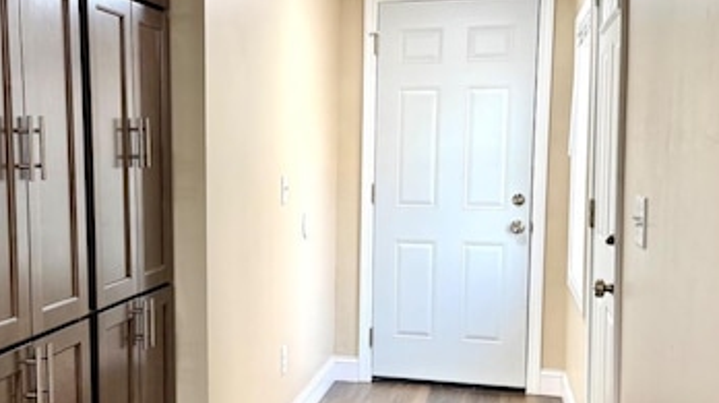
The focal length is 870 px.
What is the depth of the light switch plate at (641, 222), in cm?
218.2
